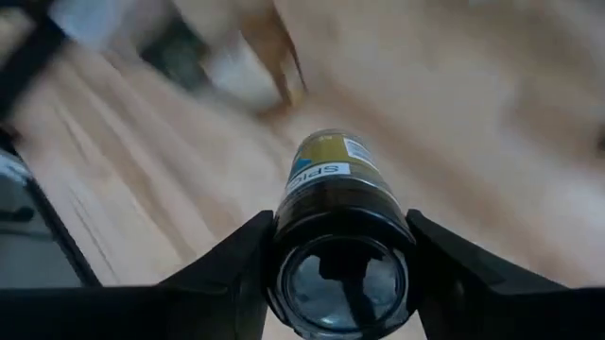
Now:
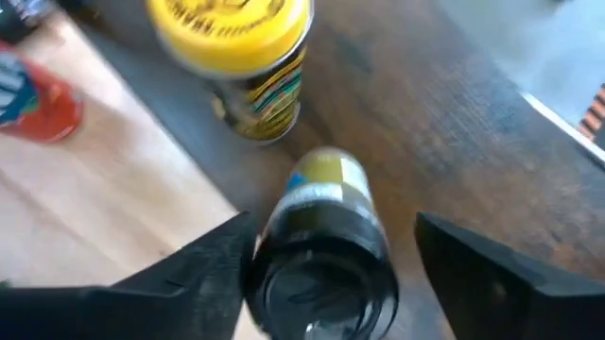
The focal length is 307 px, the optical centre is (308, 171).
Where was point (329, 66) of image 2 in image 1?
out of view
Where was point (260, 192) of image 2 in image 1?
out of view
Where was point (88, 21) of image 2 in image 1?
out of view
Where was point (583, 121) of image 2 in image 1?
out of view
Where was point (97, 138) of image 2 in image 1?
out of view
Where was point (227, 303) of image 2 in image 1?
on the gripper
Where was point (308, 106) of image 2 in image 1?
out of view
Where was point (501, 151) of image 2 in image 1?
out of view
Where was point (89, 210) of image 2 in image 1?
out of view
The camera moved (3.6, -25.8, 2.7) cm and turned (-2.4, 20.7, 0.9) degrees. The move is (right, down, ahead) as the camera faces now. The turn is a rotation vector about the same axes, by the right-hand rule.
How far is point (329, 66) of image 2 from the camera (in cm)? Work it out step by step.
In image 1: out of view, so can't triangulate
Depth: about 20.9 cm
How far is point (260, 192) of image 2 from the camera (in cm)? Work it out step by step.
In image 1: out of view, so can't triangulate
Depth: about 19.4 cm
